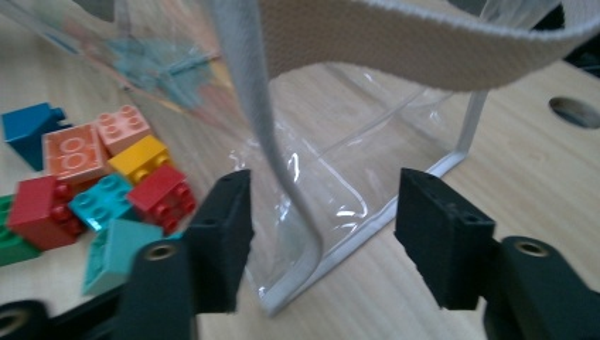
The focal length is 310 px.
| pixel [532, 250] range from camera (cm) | 6.5 |
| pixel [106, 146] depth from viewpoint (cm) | 23.0 |
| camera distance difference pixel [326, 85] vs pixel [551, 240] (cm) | 9.7 |
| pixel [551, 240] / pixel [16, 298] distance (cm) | 33.7 |
